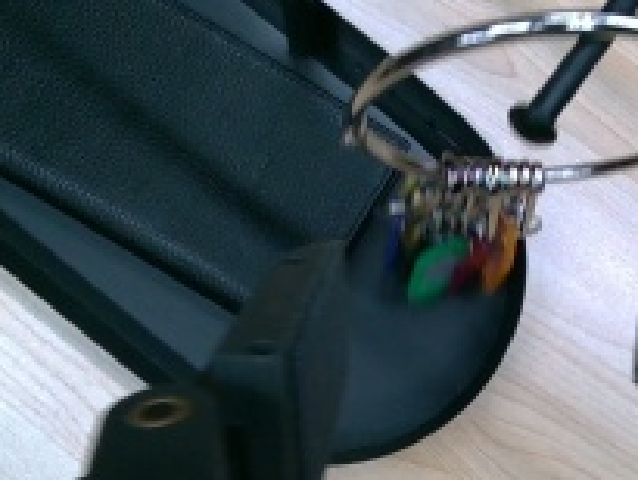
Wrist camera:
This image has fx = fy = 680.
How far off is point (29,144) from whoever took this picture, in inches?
11.7

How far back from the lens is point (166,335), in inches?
11.3

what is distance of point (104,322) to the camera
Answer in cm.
29.0

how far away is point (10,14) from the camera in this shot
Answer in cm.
31.3

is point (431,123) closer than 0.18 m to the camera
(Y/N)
N

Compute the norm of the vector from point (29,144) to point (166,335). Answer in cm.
9.4

